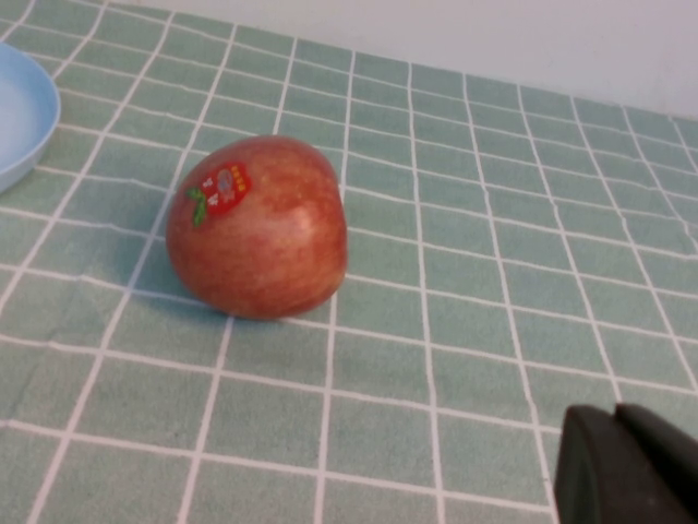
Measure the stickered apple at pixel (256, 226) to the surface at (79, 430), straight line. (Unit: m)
0.112 metres
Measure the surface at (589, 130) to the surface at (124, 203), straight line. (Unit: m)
0.396 metres
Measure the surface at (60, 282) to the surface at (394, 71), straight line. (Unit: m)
0.346 metres
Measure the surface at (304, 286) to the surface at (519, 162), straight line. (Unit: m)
0.268 metres
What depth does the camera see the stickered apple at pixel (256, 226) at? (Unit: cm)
28.0 centimetres
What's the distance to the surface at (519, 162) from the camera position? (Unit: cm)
50.0 centimetres
